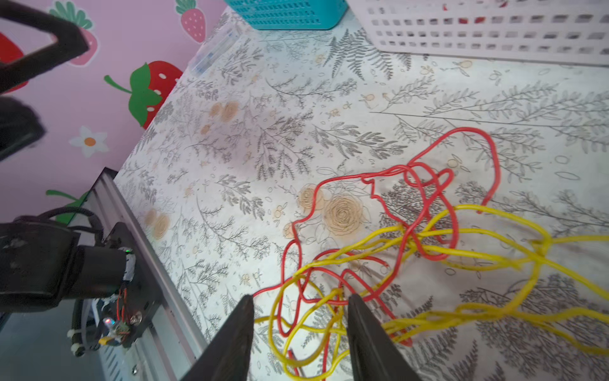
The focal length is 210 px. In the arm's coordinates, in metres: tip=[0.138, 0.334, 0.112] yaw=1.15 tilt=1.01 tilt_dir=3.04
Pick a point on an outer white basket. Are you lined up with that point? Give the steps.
Outer white basket: pixel (527, 32)
Going straight down, the gripper lands at: (354, 303)
Gap right in the picture ≈ 0.153 m
Gap up in the picture ≈ 0.157 m
Picture right, in the arm's axes = (cos(yaw), sin(yaw)) = (cos(1.15), sin(1.15)) = (0.408, 0.913)
Picture up, in the arm's axes = (-sin(yaw), cos(yaw)) = (-0.913, 0.408)
Move = gap right * picture right + gap up * picture up = 0.153 * (0.408, 0.913) + 0.157 * (-0.913, 0.408) = (-0.081, 0.204) m
Goal = tip + move = (0.138, 0.334) + (-0.081, 0.204) = (0.057, 0.538) m
Length of the move = sqrt((-0.081)^2 + 0.204^2) = 0.219 m
Lined up (within 0.02 m)? 0.219 >= 0.02, so no
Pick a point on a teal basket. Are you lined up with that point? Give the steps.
Teal basket: pixel (265, 13)
Going straight down, the gripper lands at: (354, 303)
Gap right in the picture ≈ -0.080 m
Gap up in the picture ≈ 0.379 m
Picture right, in the arm's axes = (cos(yaw), sin(yaw)) = (cos(1.15), sin(1.15)) = (0.408, 0.913)
Picture up, in the arm's axes = (-sin(yaw), cos(yaw)) = (-0.913, 0.408)
Move = gap right * picture right + gap up * picture up = -0.080 * (0.408, 0.913) + 0.379 * (-0.913, 0.408) = (-0.379, 0.082) m
Goal = tip + move = (0.138, 0.334) + (-0.379, 0.082) = (-0.241, 0.416) m
Length of the move = sqrt((-0.379)^2 + 0.082^2) = 0.388 m
Lined up (within 0.02 m)? 0.388 >= 0.02, so no
